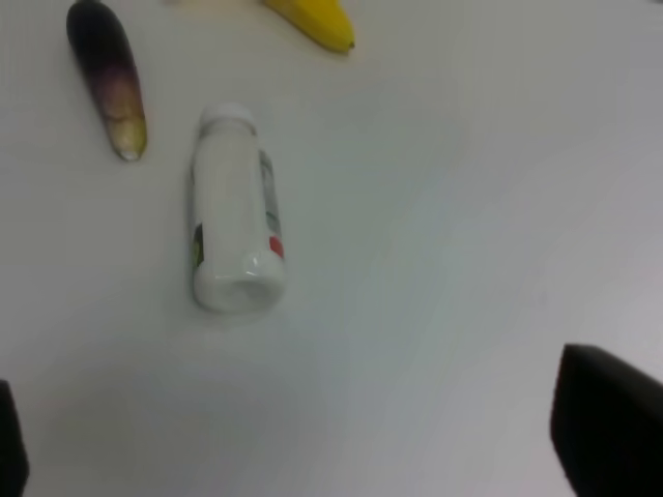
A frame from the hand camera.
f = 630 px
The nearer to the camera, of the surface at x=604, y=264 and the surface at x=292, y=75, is the surface at x=604, y=264.
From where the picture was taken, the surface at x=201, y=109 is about nineteen inches away.
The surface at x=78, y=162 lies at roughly eighteen inches from the camera.
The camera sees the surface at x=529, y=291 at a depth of sixteen inches.
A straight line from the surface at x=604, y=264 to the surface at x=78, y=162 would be fourteen inches long.
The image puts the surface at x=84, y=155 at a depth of eighteen inches.
